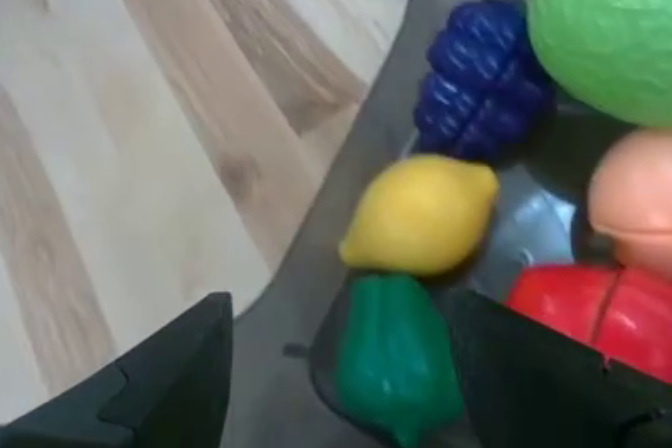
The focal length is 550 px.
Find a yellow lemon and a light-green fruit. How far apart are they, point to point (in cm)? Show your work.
Yellow lemon: at (420, 214), depth ≈ 19.0 cm
Light-green fruit: at (661, 26), depth ≈ 14.6 cm
Offset in the image plane ≈ 7.5 cm
Depth offset = 19.0 − 14.6 = 4.4 cm
Total distance = √(offset in the image plane² + depth offset²) = √(7.5² + 4.4²) = 8.7 cm
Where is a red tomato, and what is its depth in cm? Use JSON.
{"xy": [617, 324], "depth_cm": 15.2}
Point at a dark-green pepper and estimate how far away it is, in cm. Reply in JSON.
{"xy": [389, 357], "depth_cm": 17.7}
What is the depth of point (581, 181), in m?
0.214
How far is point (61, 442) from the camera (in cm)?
4.3
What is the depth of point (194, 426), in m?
0.077
